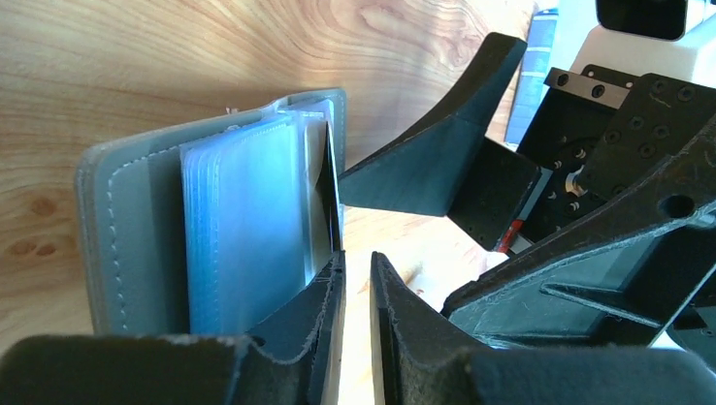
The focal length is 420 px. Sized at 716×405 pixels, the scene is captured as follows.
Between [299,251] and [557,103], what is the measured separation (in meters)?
0.151

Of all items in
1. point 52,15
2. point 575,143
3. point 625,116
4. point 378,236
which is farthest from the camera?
point 378,236

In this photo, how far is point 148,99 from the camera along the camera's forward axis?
0.122m

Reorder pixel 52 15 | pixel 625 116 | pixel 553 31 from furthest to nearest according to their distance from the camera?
1. pixel 553 31
2. pixel 625 116
3. pixel 52 15

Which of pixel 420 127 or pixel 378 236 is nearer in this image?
pixel 420 127

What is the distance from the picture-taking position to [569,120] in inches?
7.94

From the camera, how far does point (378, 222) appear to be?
267 millimetres

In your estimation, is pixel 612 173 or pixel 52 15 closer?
pixel 52 15

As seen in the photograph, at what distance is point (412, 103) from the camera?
27.4 cm

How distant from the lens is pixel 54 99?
0.334 ft

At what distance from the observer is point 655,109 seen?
0.158 m

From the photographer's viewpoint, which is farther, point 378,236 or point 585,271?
point 378,236

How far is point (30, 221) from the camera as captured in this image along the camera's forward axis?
102 mm

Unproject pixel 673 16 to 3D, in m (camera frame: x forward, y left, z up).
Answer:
(0.168, -0.128, 0.075)

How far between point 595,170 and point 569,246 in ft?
0.209

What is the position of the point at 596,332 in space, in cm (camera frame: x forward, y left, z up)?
(15.4, -8.9, -4.9)

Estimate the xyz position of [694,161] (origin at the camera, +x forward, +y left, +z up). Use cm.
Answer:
(12.6, -10.3, 1.3)

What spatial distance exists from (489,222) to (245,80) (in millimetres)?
136

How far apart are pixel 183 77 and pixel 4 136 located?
0.165 ft

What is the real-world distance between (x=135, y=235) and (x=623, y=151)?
0.568 ft

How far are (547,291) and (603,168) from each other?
0.230ft

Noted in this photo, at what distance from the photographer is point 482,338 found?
0.135 meters

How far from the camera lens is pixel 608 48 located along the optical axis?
195 millimetres
